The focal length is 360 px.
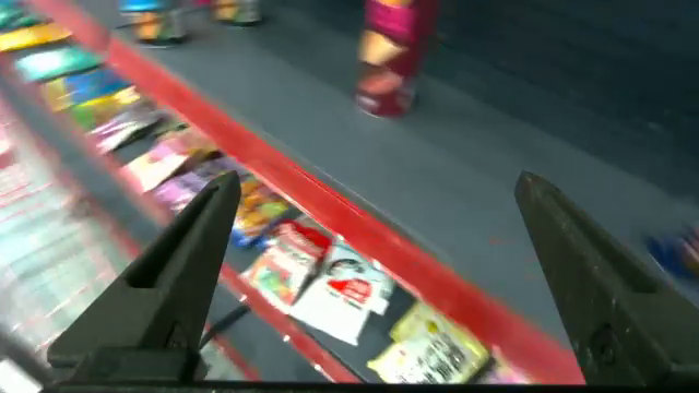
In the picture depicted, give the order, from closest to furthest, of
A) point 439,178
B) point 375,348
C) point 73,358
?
point 73,358 < point 439,178 < point 375,348

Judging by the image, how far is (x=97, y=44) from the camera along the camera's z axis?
0.51m

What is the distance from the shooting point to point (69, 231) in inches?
51.06

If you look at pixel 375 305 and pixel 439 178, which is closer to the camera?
pixel 439 178

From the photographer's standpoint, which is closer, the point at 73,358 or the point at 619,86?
the point at 73,358

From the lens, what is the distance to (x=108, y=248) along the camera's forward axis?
4.094ft

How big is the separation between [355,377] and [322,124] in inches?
18.20

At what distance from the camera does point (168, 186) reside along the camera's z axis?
0.85m

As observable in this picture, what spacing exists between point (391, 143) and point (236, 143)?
178mm

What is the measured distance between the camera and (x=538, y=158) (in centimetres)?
45.0

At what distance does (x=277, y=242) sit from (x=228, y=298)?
1.551 ft

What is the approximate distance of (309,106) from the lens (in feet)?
1.48

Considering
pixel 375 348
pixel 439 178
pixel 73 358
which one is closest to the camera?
pixel 73 358

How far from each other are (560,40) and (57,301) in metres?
1.48

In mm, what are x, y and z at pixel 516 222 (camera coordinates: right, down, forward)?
(166, 22, 368)

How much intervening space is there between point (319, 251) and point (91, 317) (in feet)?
2.24

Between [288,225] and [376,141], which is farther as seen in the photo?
[288,225]

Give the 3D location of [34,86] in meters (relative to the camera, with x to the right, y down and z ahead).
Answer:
(-0.913, -0.328, 1.030)

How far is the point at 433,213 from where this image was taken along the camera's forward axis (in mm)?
357

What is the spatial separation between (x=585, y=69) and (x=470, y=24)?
15.8 centimetres

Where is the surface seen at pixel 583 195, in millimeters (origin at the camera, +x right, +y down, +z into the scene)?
(264, -5, 413)

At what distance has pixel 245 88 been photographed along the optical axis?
45.6cm

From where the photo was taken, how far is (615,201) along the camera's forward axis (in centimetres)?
41.5
